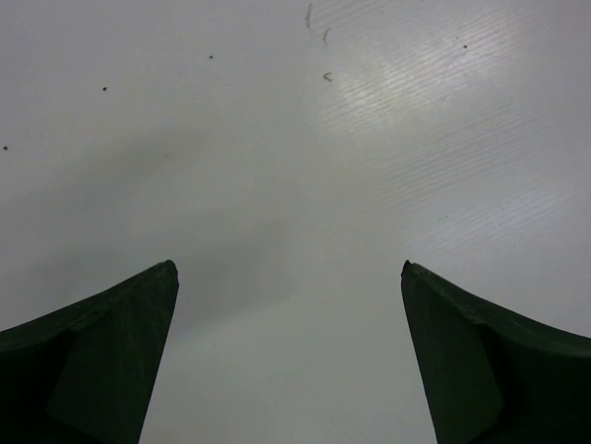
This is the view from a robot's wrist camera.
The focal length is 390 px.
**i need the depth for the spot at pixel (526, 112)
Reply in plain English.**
The spot at pixel (526, 112) lies at roughly 0.295 m from the camera.

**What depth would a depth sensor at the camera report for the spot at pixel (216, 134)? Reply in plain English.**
The spot at pixel (216, 134) lies at roughly 0.286 m from the camera.

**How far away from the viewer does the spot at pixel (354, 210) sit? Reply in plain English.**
In this image, the depth of the spot at pixel (354, 210) is roughly 0.305 m.

